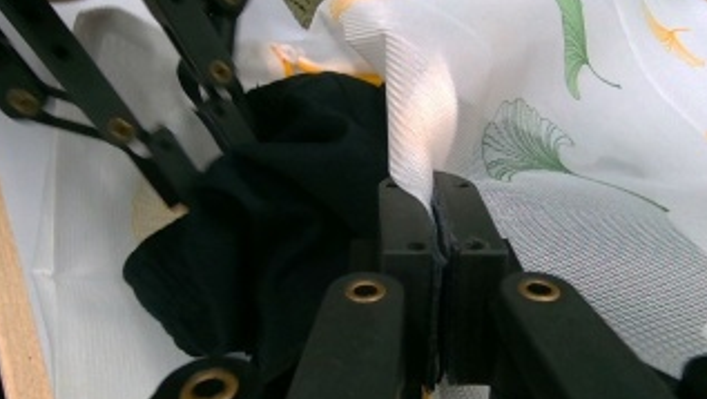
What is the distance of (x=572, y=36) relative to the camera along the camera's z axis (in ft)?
0.889

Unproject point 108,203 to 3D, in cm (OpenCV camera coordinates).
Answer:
(-9.8, 0.1, 20.1)

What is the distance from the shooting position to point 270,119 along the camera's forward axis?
0.182 metres

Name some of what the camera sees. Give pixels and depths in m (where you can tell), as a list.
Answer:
- sheet (413, 99): 0.138 m
- black cloth (279, 188)

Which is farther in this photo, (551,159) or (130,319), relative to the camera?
(551,159)

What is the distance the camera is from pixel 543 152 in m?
0.250

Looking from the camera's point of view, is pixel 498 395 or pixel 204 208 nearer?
pixel 498 395

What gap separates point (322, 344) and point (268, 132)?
0.130 m

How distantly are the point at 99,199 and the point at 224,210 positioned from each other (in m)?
0.081

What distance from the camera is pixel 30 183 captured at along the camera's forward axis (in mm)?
199

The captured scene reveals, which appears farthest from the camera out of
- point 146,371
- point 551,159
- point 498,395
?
point 551,159

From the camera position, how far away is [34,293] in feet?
0.584

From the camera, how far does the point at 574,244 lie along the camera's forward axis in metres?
0.190

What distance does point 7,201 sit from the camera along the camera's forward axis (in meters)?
0.194

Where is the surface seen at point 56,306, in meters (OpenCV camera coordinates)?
(-0.103, 0.037, 0.177)

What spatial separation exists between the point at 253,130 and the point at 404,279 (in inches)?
4.37

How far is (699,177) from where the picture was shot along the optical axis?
26.0cm
